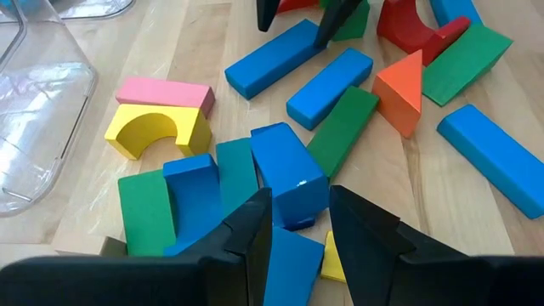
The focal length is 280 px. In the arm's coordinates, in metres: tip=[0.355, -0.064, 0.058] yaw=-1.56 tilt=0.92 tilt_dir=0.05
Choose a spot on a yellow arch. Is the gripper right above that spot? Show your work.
Yellow arch: at (157, 132)
Spot straight below the gripper: (298, 231)
Error right in the image ≈ -0.098 m
Error up in the image ≈ 0.079 m
Image right, in the arm's axes = (cos(yaw), sin(yaw)) = (cos(-1.56), sin(-1.56)) = (0.011, -1.000)
Image up, in the arm's axes = (-sin(yaw), cos(yaw)) = (1.000, 0.011)
Move = error right × image right + error up × image up = -0.098 × (0.011, -1.000) + 0.079 × (1.000, 0.011) = (0.078, 0.099) m
New position = tip + move = (0.355, -0.064) + (0.078, 0.099) = (0.433, 0.035) m
Length of the move = √(0.078² + 0.099²) = 0.126 m
Lined up (within 0.02 m)? 0.126 ≥ 0.02, so no
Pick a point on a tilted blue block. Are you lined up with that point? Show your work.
Tilted blue block: at (289, 173)
Spot straight below the gripper: (298, 231)
Error right in the image ≈ -0.004 m
Error up in the image ≈ 0.028 m
Image right, in the arm's axes = (cos(yaw), sin(yaw)) = (cos(-1.56), sin(-1.56)) = (0.011, -1.000)
Image up, in the arm's axes = (-sin(yaw), cos(yaw)) = (1.000, 0.011)
Move = error right × image right + error up × image up = -0.004 × (0.011, -1.000) + 0.028 × (1.000, 0.011) = (0.028, 0.004) m
New position = tip + move = (0.355, -0.064) + (0.028, 0.004) = (0.383, -0.060) m
Length of the move = √(0.028² + 0.004²) = 0.028 m
Lined up (within 0.02 m)? 0.028 ≥ 0.02, so no
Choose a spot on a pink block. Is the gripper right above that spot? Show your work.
Pink block: at (166, 92)
Spot straight below the gripper: (298, 231)
Error right in the image ≈ -0.096 m
Error up in the image ≈ 0.111 m
Image right, in the arm's axes = (cos(yaw), sin(yaw)) = (cos(-1.56), sin(-1.56)) = (0.011, -1.000)
Image up, in the arm's axes = (-sin(yaw), cos(yaw)) = (1.000, 0.011)
Move = error right × image right + error up × image up = -0.096 × (0.011, -1.000) + 0.111 × (1.000, 0.011) = (0.110, 0.097) m
New position = tip + move = (0.355, -0.064) + (0.110, 0.097) = (0.465, 0.033) m
Length of the move = √(0.110² + 0.097²) = 0.147 m
Lined up (within 0.02 m)? 0.147 ≥ 0.02, so no
